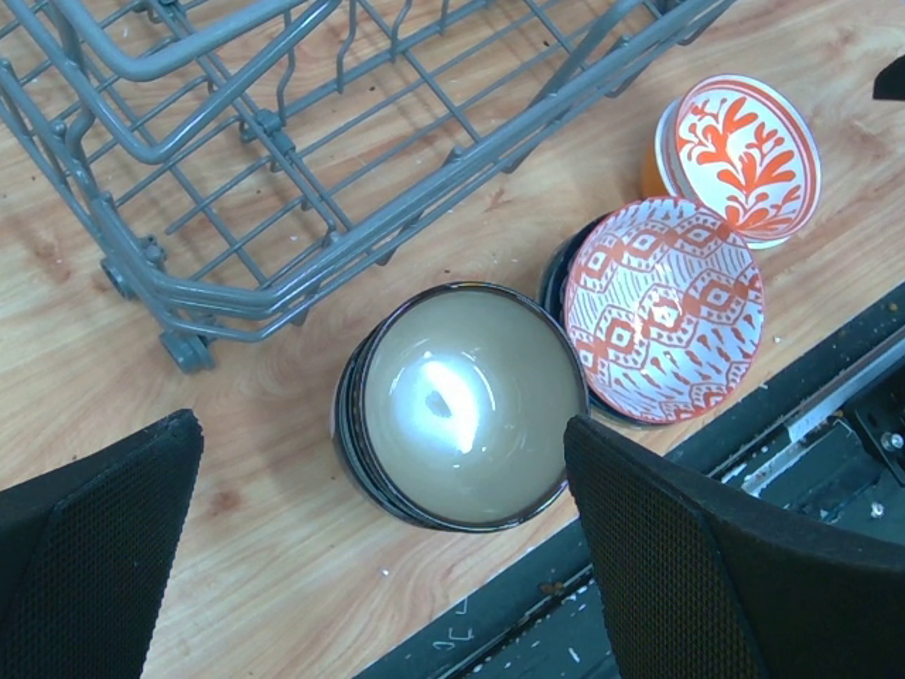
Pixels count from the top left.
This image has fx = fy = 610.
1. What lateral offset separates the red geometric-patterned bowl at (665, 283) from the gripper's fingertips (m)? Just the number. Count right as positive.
+0.164
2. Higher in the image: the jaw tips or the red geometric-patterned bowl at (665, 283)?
the red geometric-patterned bowl at (665, 283)
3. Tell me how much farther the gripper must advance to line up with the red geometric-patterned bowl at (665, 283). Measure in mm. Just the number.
180
